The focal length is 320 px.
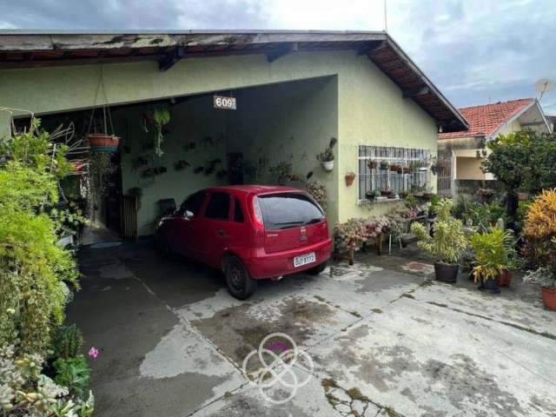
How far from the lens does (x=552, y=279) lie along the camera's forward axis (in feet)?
15.4

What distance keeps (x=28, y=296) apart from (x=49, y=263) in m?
0.25

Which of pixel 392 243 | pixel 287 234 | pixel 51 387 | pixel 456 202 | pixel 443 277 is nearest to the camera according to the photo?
pixel 51 387

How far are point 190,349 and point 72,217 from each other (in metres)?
1.88

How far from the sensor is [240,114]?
386 inches

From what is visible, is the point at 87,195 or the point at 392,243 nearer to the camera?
the point at 87,195

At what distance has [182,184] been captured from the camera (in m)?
10.2

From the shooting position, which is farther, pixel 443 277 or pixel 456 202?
pixel 456 202

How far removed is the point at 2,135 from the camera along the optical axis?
11.5 feet

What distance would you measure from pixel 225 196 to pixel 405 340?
3.30 m

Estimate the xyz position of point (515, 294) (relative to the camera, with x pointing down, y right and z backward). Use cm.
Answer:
(138, 384, -516)

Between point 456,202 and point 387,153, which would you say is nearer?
point 387,153

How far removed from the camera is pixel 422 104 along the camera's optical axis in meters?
9.68

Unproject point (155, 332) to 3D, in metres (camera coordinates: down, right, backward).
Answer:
(1.53, -1.51, -3.96)

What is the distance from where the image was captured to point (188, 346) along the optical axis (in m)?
3.62

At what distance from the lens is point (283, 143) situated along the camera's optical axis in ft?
27.2

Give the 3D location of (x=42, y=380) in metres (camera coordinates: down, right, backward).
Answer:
(1.18, -1.61, -2.19)

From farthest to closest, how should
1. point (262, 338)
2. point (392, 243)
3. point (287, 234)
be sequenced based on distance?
point (392, 243)
point (287, 234)
point (262, 338)

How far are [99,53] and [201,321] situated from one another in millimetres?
3658

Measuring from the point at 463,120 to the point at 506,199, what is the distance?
307 centimetres

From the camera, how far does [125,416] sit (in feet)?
8.38

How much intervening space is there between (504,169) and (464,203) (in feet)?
9.87

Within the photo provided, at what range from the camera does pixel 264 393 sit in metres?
2.80
